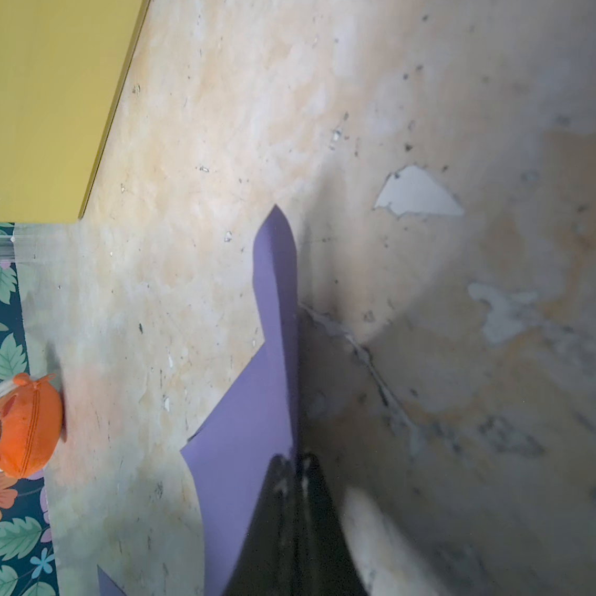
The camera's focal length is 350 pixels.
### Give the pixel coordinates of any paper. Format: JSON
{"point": [250, 429]}

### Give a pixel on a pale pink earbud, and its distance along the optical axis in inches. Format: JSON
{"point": null, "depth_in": null}

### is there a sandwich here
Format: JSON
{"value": false}

